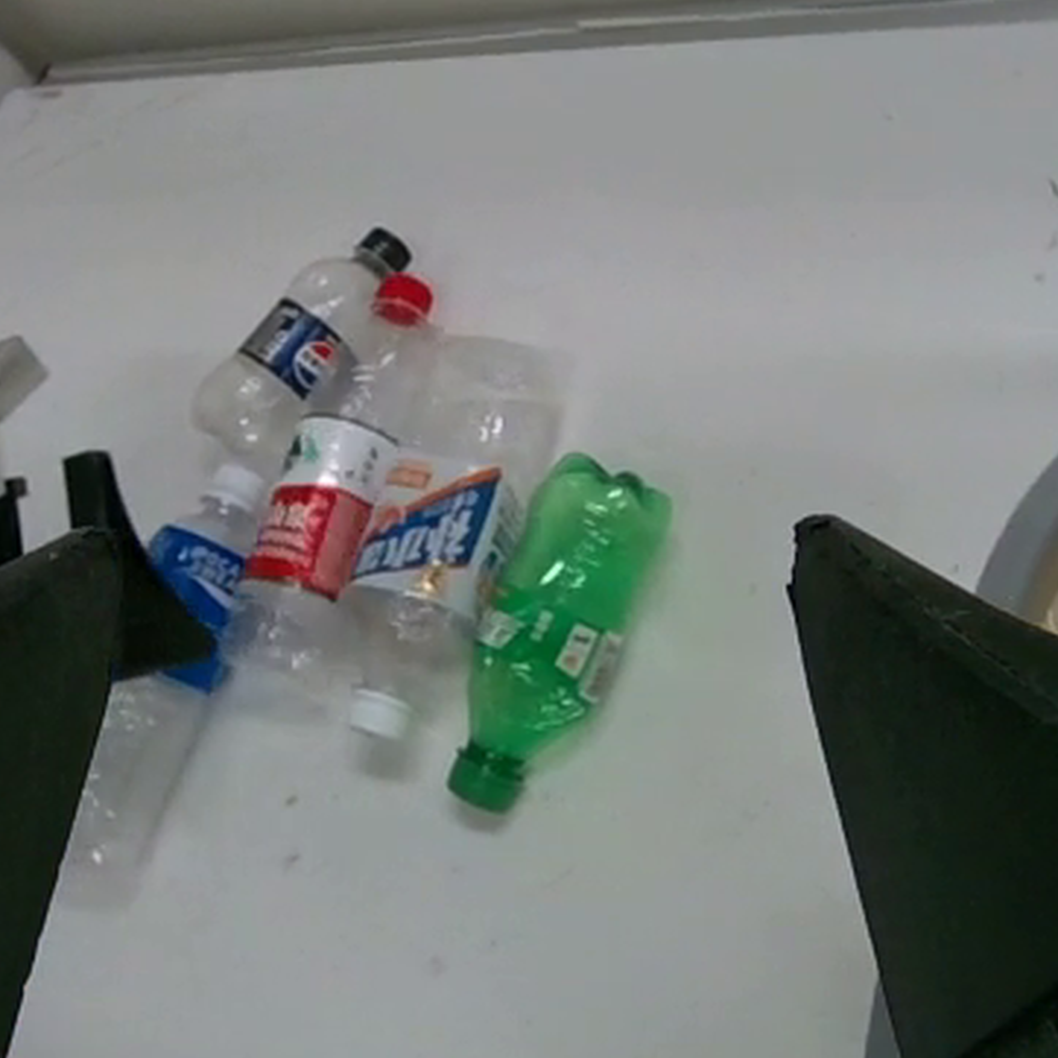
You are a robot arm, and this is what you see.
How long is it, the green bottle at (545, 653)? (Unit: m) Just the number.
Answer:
0.155
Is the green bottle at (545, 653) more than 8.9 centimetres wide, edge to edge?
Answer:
No
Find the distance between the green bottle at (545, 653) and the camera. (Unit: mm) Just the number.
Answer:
492
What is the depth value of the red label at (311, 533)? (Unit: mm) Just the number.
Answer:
558
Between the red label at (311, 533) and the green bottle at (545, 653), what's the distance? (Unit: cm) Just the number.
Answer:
13.5
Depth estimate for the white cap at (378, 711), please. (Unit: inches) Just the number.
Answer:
20.1
